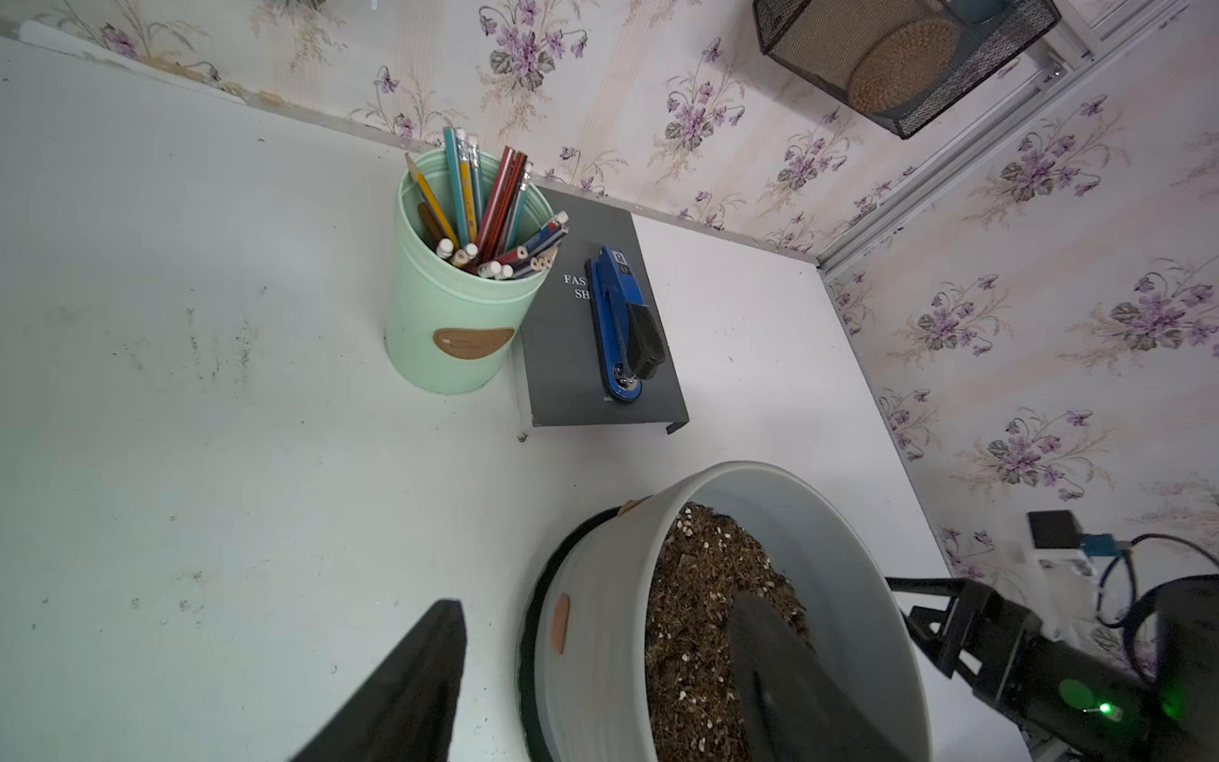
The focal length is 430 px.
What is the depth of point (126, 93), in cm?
35.9
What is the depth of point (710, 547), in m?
0.313
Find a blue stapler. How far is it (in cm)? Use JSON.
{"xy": [624, 321], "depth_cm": 40.2}
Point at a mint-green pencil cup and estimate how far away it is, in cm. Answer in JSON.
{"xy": [454, 313], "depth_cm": 27.8}
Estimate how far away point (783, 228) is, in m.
0.767
